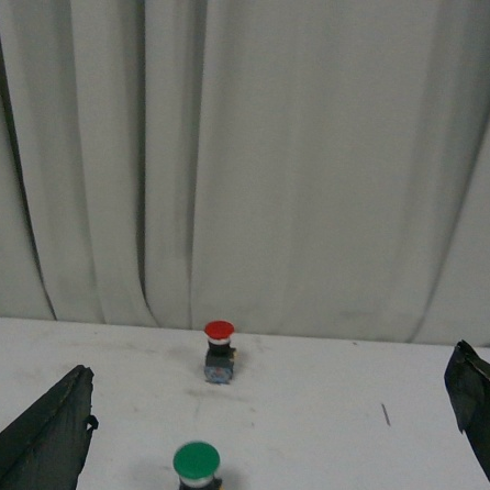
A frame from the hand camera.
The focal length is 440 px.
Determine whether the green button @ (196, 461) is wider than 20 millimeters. yes
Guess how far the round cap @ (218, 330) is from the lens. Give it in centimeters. about 55.2 centimeters
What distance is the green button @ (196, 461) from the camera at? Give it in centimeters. about 35.0 centimeters
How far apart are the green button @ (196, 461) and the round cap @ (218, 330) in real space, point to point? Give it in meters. about 0.218 meters
